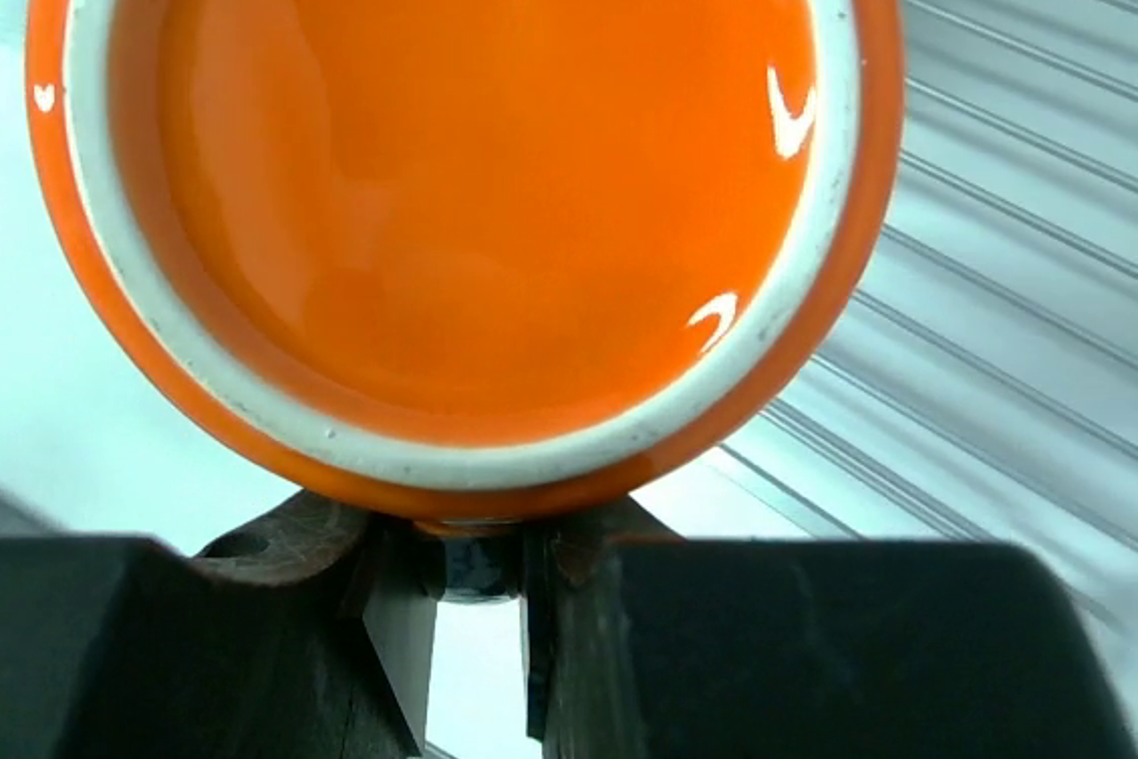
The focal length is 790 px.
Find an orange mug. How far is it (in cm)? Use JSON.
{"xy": [464, 147], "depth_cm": 7.6}
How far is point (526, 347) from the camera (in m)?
0.080
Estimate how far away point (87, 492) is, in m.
0.475
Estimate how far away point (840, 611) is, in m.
0.032
